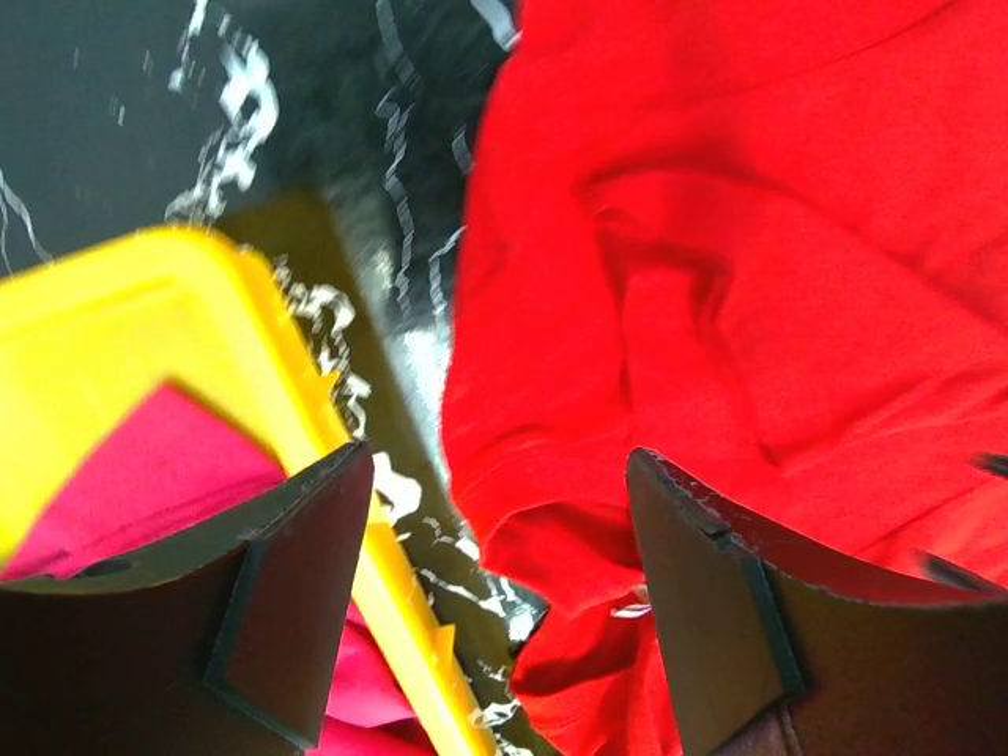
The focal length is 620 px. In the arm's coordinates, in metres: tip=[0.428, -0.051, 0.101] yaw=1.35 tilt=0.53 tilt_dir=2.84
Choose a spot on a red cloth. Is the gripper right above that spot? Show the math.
Red cloth: pixel (733, 263)
Going straight down, the gripper lands at: (490, 361)
Error right in the picture ≈ 0.085 m
Error up in the picture ≈ 0.037 m
Picture right, in the arm's axes = (cos(yaw), sin(yaw)) = (cos(1.35), sin(1.35)) = (0.219, 0.976)
Picture up, in the arm's axes = (-sin(yaw), cos(yaw)) = (-0.976, 0.219)
Move = error right × picture right + error up × picture up = 0.085 × (0.219, 0.976) + 0.037 × (-0.976, 0.219) = (-0.017, 0.091) m
New position = tip + move = (0.428, -0.051) + (-0.017, 0.091) = (0.411, 0.040) m
Distance to move = √((-0.017)² + 0.091²) = 0.093 m
Lined up (within 0.02 m)? 0.093 ≥ 0.02, so no
